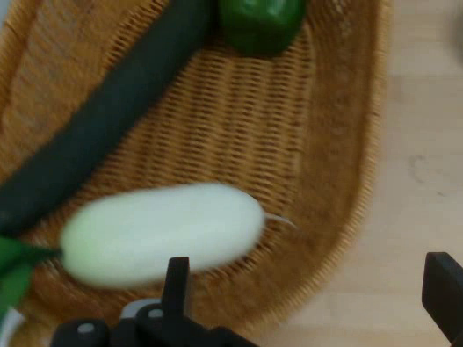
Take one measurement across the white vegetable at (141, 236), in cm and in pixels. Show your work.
Physical size ≈ 13.1 cm
Opposite edges: (62, 255), (262, 209)
Size in pixels = √((262 − 62)² + (255 − 209)²) = 205 px
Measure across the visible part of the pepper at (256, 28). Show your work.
Physical size ≈ 6.0 cm
Opposite edges: (220, 28), (300, 28)
Size in pixels = 300 − 220 = 80 px
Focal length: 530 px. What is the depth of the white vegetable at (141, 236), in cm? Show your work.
Distance from the camera = focal length × physical size ÷ size in pixels = 530 × 13.1 ÷ 205 = 33.9 cm
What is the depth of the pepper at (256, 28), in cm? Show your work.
Distance from the camera = focal length × physical size ÷ size in pixels = 530 × 6.0 ÷ 80 = 39.8 cm
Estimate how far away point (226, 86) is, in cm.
42.7
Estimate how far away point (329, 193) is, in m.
0.367
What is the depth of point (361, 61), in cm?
36.5
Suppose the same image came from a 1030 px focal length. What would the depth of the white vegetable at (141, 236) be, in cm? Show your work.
Distance from the camera = focal length × physical size ÷ size in pixels = 1030 × 13.1 ÷ 205 = 65.8 cm
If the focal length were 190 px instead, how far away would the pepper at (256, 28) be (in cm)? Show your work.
Distance from the camera = focal length × physical size ÷ size in pixels = 190 × 6.0 ÷ 80 = 14.2 cm
